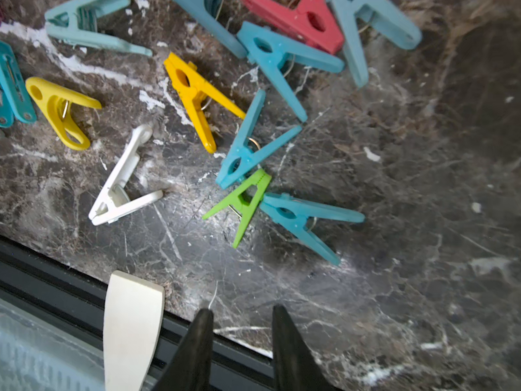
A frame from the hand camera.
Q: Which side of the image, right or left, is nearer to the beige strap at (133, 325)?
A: Left
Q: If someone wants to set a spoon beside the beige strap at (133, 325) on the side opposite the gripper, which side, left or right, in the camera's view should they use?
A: Left
